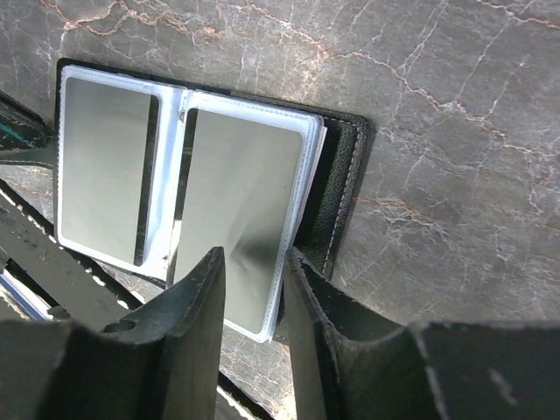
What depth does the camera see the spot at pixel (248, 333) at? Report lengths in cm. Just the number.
16.9
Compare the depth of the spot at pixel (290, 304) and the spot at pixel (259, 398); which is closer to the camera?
spot at pixel (290, 304)
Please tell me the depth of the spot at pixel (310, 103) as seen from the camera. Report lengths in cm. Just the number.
15.0
